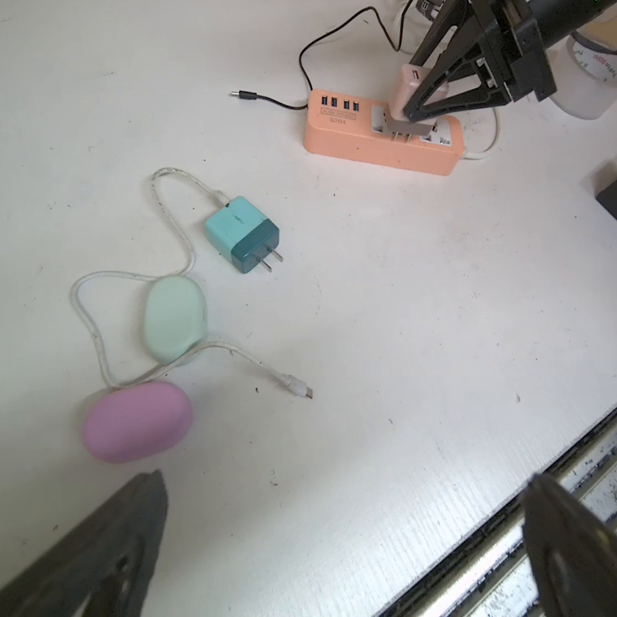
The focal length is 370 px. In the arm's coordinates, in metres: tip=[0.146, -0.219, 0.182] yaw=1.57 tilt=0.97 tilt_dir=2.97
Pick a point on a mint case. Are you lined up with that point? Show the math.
Mint case: pixel (174, 318)
Spot straight below the gripper: (278, 490)
Offset right in the picture ≈ -0.081 m
Offset up in the picture ≈ 0.099 m
Picture right, in the arm's axes = (cos(yaw), sin(yaw)) = (cos(1.57), sin(1.57)) = (0.001, 1.000)
Picture up, in the arm's axes = (-sin(yaw), cos(yaw)) = (-1.000, 0.001)
Move = offset right × picture right + offset up × picture up = -0.081 × (0.001, 1.000) + 0.099 × (-1.000, 0.001) = (-0.099, -0.081) m
Target = tip + move = (0.146, -0.219) + (-0.099, -0.081) = (0.047, -0.300) m
Length of the move = √((-0.099)² + (-0.081)²) = 0.128 m
Lined up (within 0.02 m)? 0.128 ≥ 0.02, so no
